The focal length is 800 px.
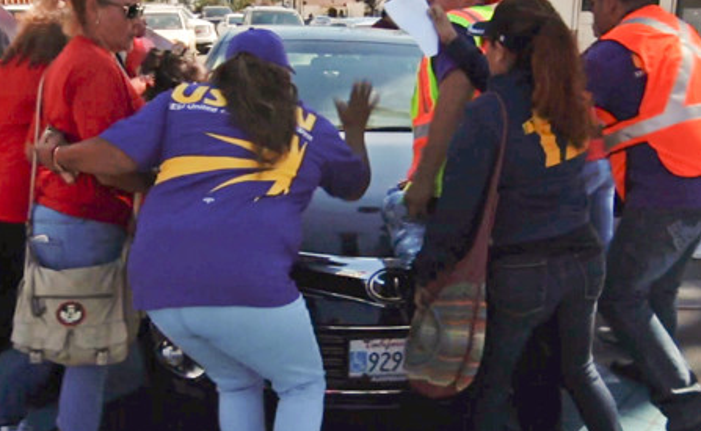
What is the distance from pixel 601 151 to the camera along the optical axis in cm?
284

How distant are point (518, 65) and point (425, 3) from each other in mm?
431

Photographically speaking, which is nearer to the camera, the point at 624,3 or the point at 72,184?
the point at 72,184

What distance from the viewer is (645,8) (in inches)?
120

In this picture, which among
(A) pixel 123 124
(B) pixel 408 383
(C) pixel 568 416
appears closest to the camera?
(A) pixel 123 124

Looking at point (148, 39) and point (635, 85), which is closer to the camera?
point (635, 85)

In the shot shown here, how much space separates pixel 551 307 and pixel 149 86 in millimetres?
1962

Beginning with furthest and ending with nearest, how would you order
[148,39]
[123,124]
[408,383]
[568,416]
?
[148,39]
[568,416]
[408,383]
[123,124]

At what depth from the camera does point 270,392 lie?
2778 millimetres

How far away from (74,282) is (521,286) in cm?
141

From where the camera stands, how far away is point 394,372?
2820 millimetres

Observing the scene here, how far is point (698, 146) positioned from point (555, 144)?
841 millimetres

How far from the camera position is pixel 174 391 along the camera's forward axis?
2.90 metres

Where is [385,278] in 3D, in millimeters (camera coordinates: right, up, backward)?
(121, -220, -2790)

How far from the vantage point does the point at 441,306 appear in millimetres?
2459

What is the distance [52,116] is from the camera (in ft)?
8.15

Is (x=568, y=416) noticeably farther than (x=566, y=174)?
Yes

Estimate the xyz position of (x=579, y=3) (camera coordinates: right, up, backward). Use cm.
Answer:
(907, 837, -3193)

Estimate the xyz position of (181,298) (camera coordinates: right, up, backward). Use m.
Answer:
(-0.47, -0.23, -2.20)

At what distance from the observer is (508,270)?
2.48 m

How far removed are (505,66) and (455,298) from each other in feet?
2.37

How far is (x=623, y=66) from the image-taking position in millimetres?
2872

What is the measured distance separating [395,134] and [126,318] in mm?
1849
